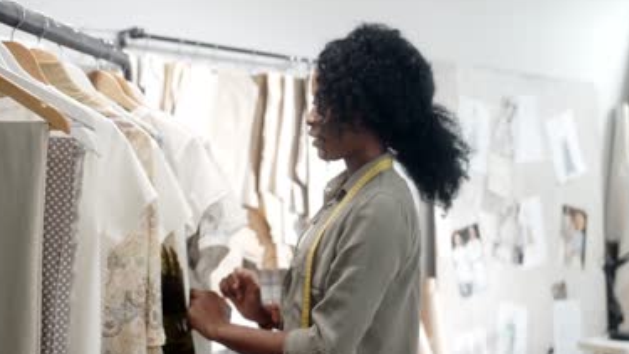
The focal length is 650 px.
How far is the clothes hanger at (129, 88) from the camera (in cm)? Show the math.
Edge pixels: (110, 72), (145, 103)
Real size ≈ 10.1 cm
Size in pixels = sqrt((145 - 110)^2 + (103 - 72)^2) = 47 px
Depth = focal length * real size / size in pixels = 650 * 10.1 / 47 = 139.7 cm
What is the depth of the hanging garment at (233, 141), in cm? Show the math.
Edge pixels: (249, 75), (236, 192)
Real size ≈ 36.2 cm
Size in pixels = sqrt((249 - 236)^2 + (192 - 75)^2) = 118 px
Depth = focal length * real size / size in pixels = 650 * 36.2 / 118 = 199.4 cm
